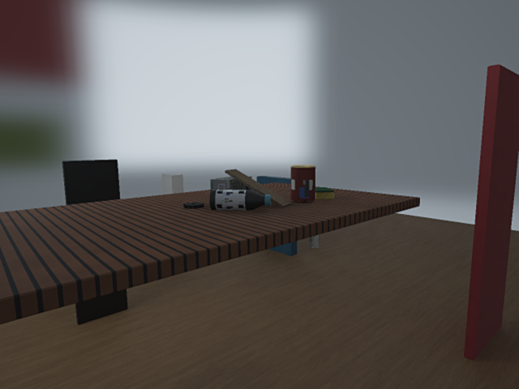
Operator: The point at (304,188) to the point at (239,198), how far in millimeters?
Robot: 220
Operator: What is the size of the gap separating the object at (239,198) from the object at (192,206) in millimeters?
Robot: 34
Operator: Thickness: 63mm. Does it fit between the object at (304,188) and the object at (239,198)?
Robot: yes
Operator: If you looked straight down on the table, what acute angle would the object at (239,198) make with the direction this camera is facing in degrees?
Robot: 84
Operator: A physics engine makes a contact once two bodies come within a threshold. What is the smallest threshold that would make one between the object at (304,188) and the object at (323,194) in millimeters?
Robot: 15
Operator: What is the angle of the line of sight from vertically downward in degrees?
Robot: 82
